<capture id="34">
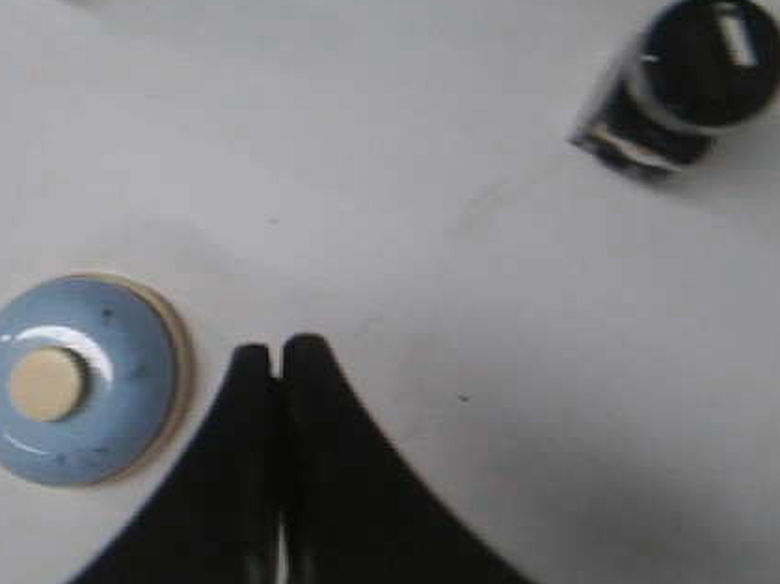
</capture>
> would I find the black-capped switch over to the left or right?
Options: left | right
right
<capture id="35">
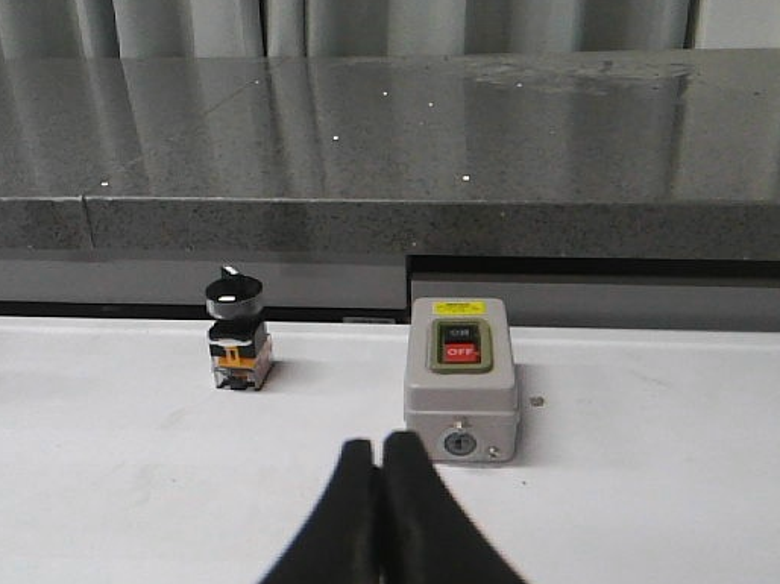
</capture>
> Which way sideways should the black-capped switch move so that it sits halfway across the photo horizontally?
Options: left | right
right
